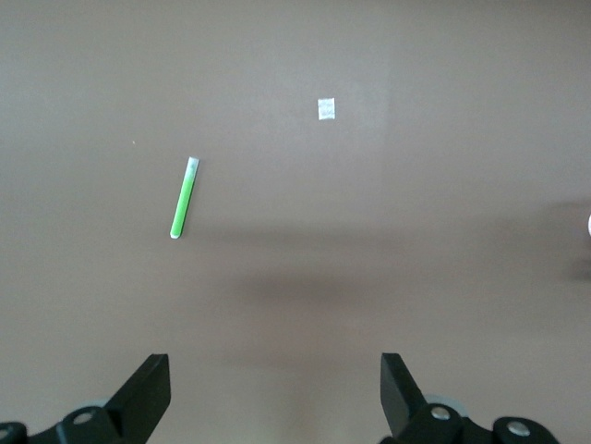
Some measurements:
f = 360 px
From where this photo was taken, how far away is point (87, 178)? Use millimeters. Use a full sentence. The distance between the camera and point (87, 178) comes out to 563 mm.
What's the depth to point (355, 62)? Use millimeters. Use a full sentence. The camera is separated from point (355, 62) by 513 mm.
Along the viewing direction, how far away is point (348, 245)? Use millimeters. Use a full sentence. From where the picture was taken, point (348, 245) is about 565 mm away.
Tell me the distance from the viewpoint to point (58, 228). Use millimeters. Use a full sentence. Seen from the camera, point (58, 228) lies at a depth of 581 mm.
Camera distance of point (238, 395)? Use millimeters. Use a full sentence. Point (238, 395) appears at a camera distance of 620 mm.
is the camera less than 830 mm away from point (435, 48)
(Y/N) Y
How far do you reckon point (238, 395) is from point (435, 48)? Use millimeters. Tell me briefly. Straight-line distance, point (238, 395) to point (435, 48): 634 mm.
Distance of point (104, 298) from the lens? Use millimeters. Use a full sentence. Point (104, 298) has a depth from the camera of 600 mm.
